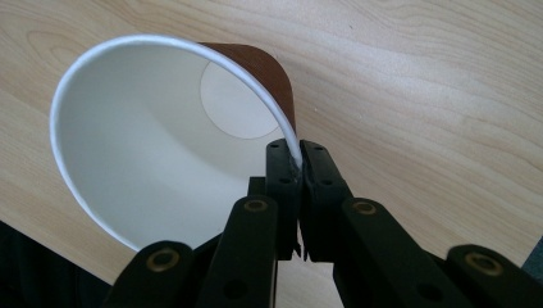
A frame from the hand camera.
Question: Estimate how far from the lens the surface at (448, 135) is. Measure in centimeters.
Answer: 19.7

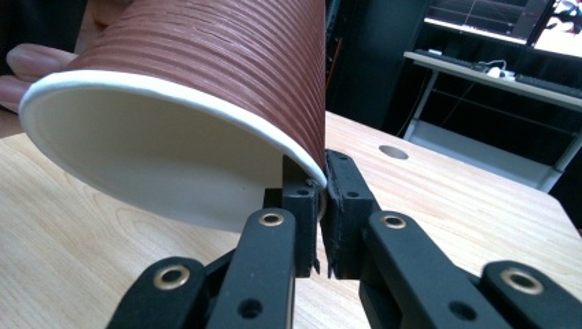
Question: Estimate how far from the lens the surface at (334, 307) is. Measure in centimeters.
Answer: 20.3

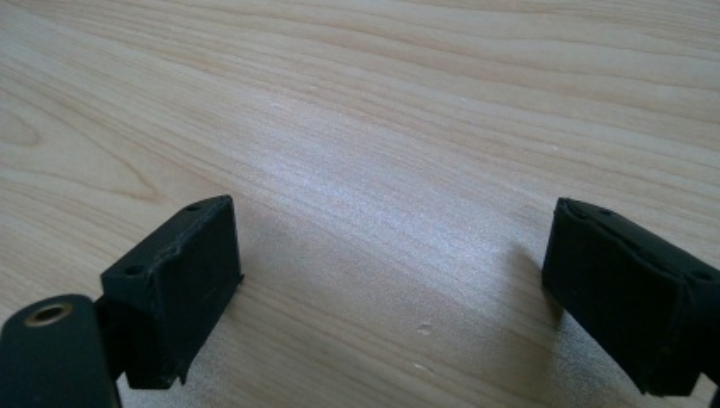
Question: Estimate how far from the lens the surface at (179, 26) is. Measure in centimeters.
Answer: 14.4

